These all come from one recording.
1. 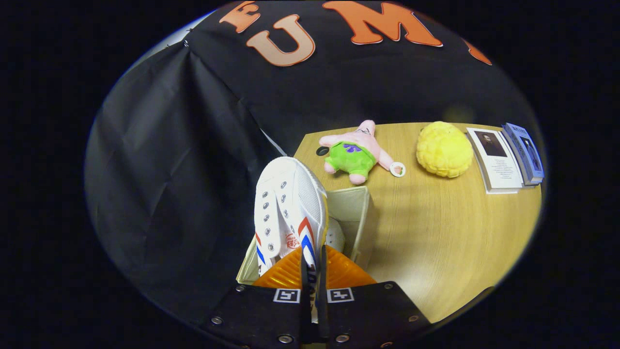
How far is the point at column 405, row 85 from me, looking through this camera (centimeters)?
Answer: About 42.5 cm from the camera.
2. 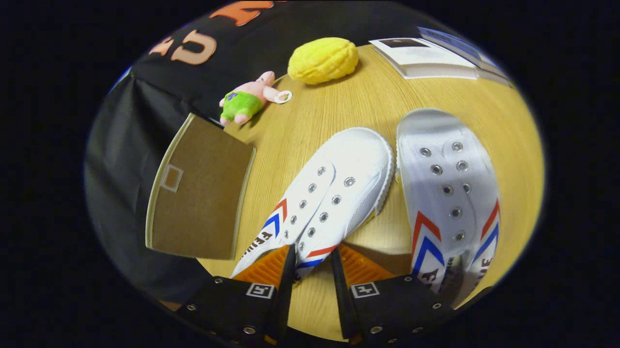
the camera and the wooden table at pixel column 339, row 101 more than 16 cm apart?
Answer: Yep.
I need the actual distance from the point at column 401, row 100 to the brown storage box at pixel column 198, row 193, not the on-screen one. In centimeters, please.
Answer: That's roughly 34.3 cm.
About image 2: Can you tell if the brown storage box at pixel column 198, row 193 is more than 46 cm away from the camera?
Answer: Nope.
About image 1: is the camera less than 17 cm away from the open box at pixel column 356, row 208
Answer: Nope.
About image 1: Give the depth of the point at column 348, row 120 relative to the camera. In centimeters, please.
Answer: Depth: 72.0 cm.
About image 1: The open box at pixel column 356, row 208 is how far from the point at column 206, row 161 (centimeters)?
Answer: That's roughly 75.8 cm.
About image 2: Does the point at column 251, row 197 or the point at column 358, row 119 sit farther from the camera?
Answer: The more distant is the point at column 251, row 197.
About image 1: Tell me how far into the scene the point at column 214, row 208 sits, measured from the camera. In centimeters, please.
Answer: Maybe 71.1 cm.
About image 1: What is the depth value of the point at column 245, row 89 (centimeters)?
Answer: About 68.7 cm from the camera.
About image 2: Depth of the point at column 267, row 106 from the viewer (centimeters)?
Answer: About 40.8 cm.
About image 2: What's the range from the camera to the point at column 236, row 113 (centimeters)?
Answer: Approximately 36.0 cm.
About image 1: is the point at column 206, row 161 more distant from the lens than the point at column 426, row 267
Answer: Yep.
